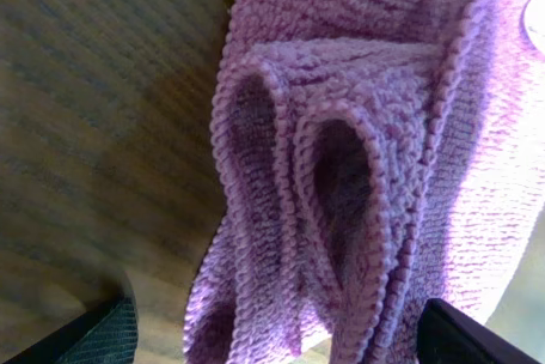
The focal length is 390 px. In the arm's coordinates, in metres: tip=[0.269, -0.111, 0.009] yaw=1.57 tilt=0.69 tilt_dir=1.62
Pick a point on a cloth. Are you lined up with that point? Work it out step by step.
Cloth: at (398, 115)
Spot straight below the gripper: (269, 317)
Error right in the image ≈ 0.010 m
Error up in the image ≈ 0.053 m
Image right, in the arm's axes = (cos(yaw), sin(yaw)) = (cos(1.57), sin(1.57)) = (0.001, 1.000)
Image up, in the arm's axes = (-sin(yaw), cos(yaw)) = (-1.000, 0.001)
Move = error right · image right + error up · image up = 0.010 · (0.001, 1.000) + 0.053 · (-1.000, 0.001) = (-0.053, 0.010) m
Goal = tip + move = (0.269, -0.111) + (-0.053, 0.010) = (0.216, -0.101) m
Distance to move = √((-0.053)² + 0.010²) = 0.054 m
Lined up (within 0.02 m)? 0.054 ≥ 0.02, so no
